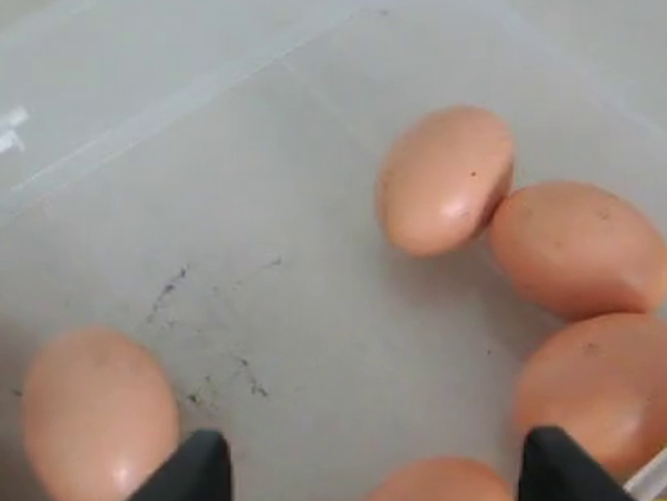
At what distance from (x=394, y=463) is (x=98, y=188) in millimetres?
159

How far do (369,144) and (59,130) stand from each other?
11.9 centimetres

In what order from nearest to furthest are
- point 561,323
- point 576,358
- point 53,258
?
point 576,358, point 561,323, point 53,258

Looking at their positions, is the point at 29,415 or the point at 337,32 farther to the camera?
the point at 337,32

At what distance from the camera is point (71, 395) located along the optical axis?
0.783 ft

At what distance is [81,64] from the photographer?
0.310 metres

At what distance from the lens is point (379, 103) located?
1.123ft

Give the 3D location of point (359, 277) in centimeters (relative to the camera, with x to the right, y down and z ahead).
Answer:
(0.9, 1.0, 29.7)

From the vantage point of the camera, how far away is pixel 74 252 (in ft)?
1.031

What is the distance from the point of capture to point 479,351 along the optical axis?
0.277 metres

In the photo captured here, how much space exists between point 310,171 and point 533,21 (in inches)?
4.99

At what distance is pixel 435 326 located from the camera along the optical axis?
11.18 inches

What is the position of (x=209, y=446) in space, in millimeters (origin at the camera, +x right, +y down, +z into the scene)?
(-16, 26, 110)

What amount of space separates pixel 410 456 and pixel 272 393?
50mm

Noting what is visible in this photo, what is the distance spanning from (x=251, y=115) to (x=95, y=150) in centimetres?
6.4

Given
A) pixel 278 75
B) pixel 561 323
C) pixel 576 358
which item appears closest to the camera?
pixel 576 358

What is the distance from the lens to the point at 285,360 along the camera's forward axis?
0.282 m

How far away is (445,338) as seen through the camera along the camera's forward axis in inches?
11.06

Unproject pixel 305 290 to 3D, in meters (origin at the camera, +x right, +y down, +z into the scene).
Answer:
(-0.010, 0.014, 0.296)

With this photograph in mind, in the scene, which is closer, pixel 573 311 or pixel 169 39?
pixel 573 311

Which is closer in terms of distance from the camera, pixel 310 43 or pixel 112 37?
pixel 112 37

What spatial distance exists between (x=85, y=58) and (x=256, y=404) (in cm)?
14.0

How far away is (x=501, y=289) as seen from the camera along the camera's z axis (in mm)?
288
